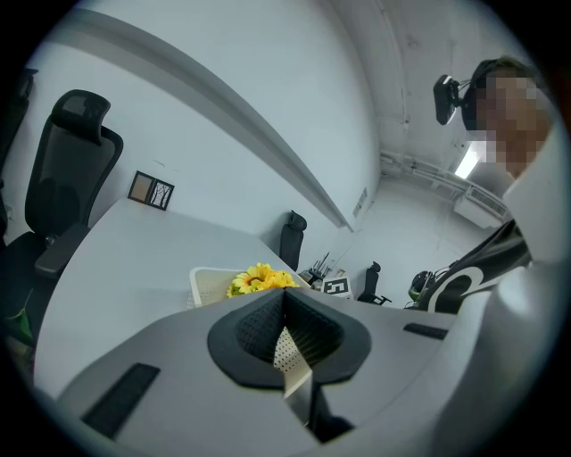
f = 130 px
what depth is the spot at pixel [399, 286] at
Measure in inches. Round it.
Roughly 77 inches.
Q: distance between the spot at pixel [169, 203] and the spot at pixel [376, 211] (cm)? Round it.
Roughly 325 centimeters.
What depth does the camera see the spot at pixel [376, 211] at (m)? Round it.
Roughly 2.55 meters.
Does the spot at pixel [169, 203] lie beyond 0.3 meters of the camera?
Yes.
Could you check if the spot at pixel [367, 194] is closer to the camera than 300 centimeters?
Yes.
